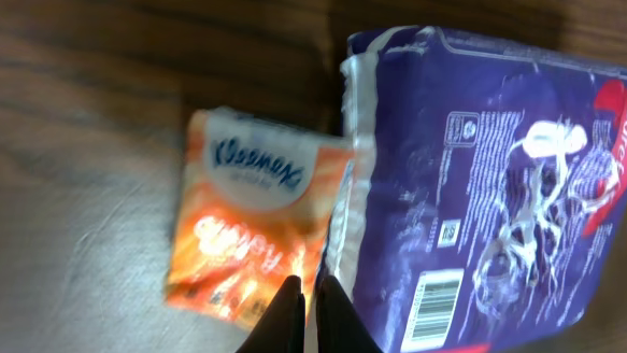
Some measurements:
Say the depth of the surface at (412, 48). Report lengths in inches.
Around 4.2 in.
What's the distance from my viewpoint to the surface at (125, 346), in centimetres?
15.0 cm, roughly.
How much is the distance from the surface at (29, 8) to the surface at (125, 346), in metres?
Best guess: 0.134 m.
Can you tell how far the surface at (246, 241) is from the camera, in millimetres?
It's roughly 118 mm from the lens.
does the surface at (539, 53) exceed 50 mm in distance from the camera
Yep.
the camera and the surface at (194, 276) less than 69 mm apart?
Nope.
